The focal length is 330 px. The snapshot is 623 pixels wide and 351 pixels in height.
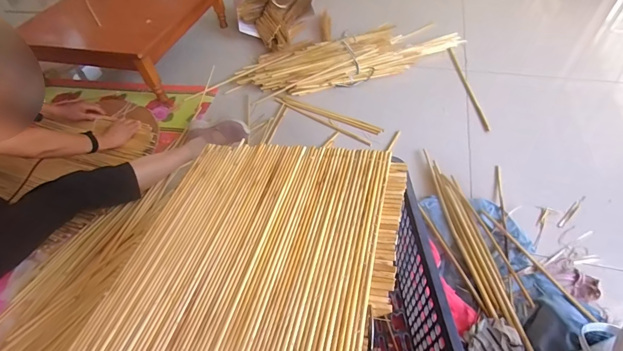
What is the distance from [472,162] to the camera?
3.397 feet

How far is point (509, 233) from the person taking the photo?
855 millimetres

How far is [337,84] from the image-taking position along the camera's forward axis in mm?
1339

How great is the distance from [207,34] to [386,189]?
1.593 m

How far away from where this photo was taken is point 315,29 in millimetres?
1596

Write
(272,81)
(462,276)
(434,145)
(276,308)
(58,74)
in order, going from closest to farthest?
(276,308) < (462,276) < (434,145) < (272,81) < (58,74)

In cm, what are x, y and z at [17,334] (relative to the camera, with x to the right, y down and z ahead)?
(-72.3, 39.2, 80.1)

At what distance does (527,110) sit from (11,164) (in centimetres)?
200.7

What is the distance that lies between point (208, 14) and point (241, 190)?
139.8cm

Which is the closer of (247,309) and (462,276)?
(247,309)

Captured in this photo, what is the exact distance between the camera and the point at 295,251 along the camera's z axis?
1.773ft

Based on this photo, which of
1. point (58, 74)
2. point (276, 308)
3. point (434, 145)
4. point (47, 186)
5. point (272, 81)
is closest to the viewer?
point (276, 308)

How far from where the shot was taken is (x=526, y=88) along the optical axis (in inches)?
50.53

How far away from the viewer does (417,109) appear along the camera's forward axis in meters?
1.231

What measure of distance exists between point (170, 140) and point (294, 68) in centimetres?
57.1

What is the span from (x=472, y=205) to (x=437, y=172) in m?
0.156

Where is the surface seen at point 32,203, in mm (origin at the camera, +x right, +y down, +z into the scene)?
(-776, 78, 904)

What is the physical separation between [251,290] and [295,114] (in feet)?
2.773

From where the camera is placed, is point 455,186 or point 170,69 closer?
point 455,186

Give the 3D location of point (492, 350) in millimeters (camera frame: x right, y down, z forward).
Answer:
(366, 353, 657)

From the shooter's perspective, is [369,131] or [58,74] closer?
[369,131]

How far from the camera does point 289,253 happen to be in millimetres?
541

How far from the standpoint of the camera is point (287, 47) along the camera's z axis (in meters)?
1.451
